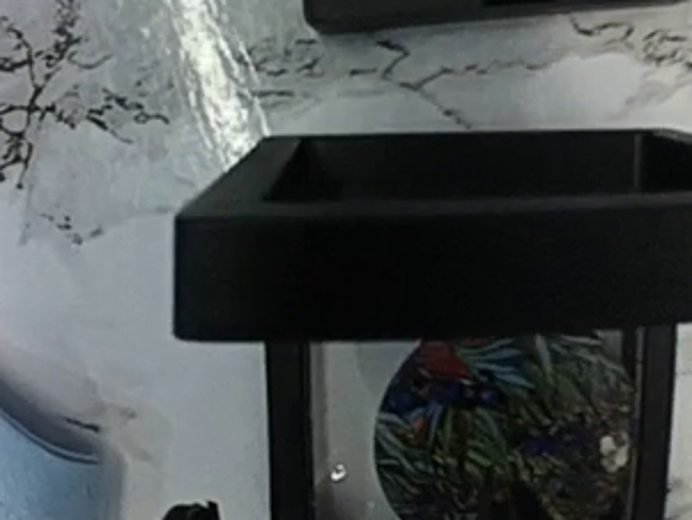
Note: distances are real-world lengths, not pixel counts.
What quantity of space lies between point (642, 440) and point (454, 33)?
0.260 ft

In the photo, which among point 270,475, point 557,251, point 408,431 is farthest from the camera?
point 270,475

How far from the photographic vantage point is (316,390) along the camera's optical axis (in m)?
0.139

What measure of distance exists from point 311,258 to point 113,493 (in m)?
0.099

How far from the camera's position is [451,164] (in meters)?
0.129

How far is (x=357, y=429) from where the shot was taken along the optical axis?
14.0 centimetres

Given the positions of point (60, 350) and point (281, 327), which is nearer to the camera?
point (281, 327)

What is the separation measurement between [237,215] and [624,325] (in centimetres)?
3.4

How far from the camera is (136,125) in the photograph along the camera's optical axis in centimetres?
13.3

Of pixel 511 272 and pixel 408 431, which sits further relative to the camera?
pixel 408 431

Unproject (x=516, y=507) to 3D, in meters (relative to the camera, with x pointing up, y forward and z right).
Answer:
(-0.030, 0.092, 0.020)

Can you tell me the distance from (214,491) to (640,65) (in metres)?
0.109

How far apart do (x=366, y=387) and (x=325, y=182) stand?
3.7cm

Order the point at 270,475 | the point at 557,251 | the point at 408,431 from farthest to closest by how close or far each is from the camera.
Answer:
1. the point at 270,475
2. the point at 408,431
3. the point at 557,251

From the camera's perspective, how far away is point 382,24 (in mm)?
125

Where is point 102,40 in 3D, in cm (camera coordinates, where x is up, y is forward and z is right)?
(3.8, 13.1, -4.3)

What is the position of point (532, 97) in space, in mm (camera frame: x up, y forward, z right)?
(27, 132, 32)

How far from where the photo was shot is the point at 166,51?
0.132m

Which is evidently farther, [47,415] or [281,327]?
[47,415]

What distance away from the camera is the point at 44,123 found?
133 millimetres

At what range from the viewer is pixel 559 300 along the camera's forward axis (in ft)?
0.211

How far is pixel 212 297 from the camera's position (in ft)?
0.209

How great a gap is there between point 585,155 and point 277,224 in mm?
80
